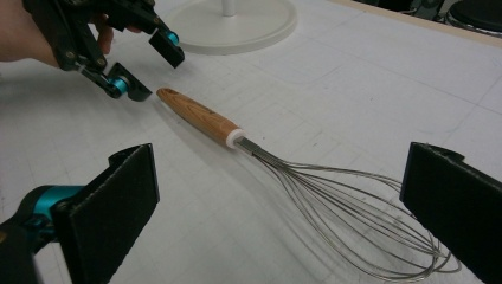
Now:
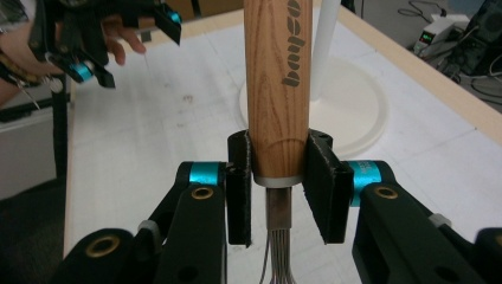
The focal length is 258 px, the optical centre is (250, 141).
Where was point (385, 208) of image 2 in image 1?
on the gripper
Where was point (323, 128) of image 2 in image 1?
[243, 30]
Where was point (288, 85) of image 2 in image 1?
moved
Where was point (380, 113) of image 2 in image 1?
[289, 12]
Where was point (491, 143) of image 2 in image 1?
[377, 16]
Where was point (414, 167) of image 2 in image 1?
[326, 38]
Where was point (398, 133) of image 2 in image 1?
[308, 24]
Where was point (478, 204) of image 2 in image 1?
[379, 46]
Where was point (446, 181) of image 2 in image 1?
[353, 40]
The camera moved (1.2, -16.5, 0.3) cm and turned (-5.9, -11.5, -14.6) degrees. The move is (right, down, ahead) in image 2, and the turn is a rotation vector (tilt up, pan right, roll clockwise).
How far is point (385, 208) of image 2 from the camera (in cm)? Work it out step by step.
Same point in image 1: it moves with the camera, so can't triangulate
Estimated depth ≈ 6.0 cm
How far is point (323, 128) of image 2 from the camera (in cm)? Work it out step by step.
Same point in image 1: (243, 30)
Lens distortion: small
With the camera's turn undone = (243, 30) rotated by (5.9, 11.5, 14.6) degrees = (330, 2)
Shift in y = 2 - 128 = -126 px
Pixels from centre = 2 - 141 = -139 px
Depth = (focal length * move down - pixels from centre * move ahead) / shift = (258 * (-16.5) - (-139) * 0.3) / (-126) = (-4257 - (-41.7)) / (-126) = -4215.3 / (-126) = 33.5 cm
